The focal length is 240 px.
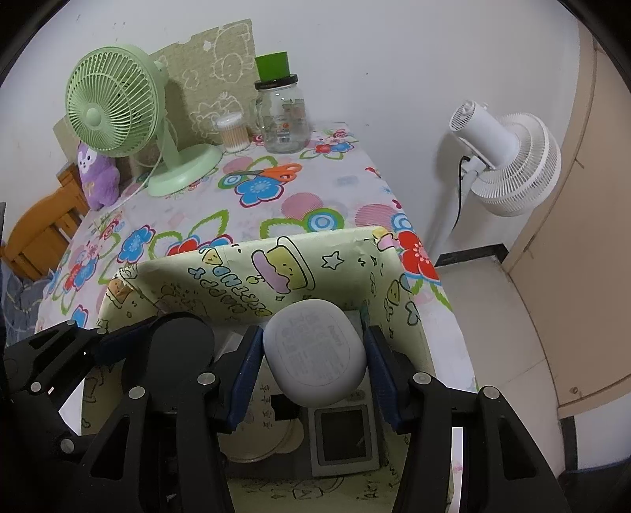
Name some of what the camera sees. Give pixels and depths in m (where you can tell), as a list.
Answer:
- round pale disc [260,438]: 0.121 m
- clear glass jar [284,118]
- white fan [509,166]: 0.362 m
- green ribbed-grille fan [114,115]

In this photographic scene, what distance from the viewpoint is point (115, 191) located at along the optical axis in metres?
0.409

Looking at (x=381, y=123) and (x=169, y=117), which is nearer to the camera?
(x=169, y=117)

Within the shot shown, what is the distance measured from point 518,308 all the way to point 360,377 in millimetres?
1252

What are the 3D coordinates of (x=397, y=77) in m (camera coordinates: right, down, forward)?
(0.188, -0.431, 0.395)

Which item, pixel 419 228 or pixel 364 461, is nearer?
pixel 364 461

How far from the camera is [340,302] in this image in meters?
0.175

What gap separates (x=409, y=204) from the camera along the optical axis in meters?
0.710

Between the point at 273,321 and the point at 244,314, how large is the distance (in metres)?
0.073

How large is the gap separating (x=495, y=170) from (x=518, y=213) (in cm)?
10.9

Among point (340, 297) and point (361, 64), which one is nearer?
point (340, 297)

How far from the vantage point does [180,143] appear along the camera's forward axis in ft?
1.490

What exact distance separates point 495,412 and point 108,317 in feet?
0.692

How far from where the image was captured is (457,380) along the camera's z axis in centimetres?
15.9

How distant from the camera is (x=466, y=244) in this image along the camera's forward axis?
38.21 inches

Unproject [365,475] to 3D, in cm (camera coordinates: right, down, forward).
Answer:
(3.3, 12.9, 11.0)

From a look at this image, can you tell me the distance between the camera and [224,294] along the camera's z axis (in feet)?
0.518

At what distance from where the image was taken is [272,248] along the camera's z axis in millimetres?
135
